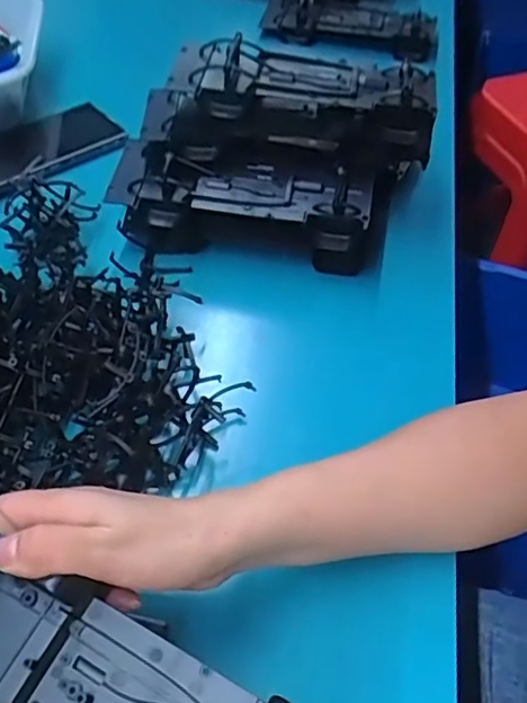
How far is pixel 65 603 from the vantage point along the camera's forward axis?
25.6 cm

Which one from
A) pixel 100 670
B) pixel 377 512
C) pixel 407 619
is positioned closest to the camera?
pixel 100 670

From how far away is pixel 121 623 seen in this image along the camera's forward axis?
255 millimetres

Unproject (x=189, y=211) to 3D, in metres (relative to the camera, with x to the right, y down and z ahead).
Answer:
(-0.053, -0.099, 0.468)

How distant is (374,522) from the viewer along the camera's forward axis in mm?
305

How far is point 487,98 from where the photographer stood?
3.718 feet

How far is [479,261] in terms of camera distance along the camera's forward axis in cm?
112.5

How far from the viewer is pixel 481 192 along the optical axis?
1176 millimetres

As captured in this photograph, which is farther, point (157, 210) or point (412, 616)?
point (157, 210)

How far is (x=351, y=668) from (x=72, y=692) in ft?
0.50

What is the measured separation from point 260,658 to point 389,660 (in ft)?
0.23

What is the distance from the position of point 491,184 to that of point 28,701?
114.0cm

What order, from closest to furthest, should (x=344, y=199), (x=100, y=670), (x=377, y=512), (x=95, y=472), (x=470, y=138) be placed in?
(x=100, y=670), (x=377, y=512), (x=95, y=472), (x=344, y=199), (x=470, y=138)

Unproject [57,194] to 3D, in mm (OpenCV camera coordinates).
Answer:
(-163, -123, 520)

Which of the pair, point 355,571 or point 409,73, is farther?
point 409,73

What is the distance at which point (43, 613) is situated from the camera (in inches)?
10.09

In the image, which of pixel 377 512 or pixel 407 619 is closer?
pixel 377 512

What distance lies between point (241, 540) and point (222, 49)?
0.38 metres

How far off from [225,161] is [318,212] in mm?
79

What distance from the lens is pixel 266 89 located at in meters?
0.46

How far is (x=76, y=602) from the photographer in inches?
10.15

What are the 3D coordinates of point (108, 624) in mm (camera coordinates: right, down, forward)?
(-64, 113, 256)

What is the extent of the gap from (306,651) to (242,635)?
36mm
